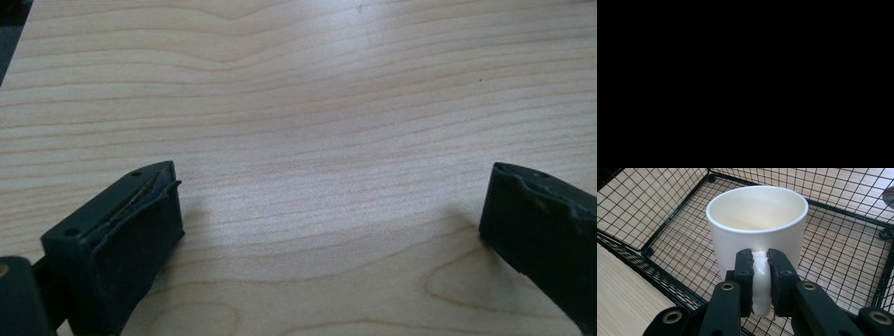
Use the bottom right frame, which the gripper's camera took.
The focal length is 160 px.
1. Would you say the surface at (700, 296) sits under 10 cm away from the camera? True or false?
false
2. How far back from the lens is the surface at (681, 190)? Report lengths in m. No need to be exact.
The surface at (681, 190) sits about 0.31 m away.
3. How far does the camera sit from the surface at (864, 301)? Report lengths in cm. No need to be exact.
The depth is 17 cm.
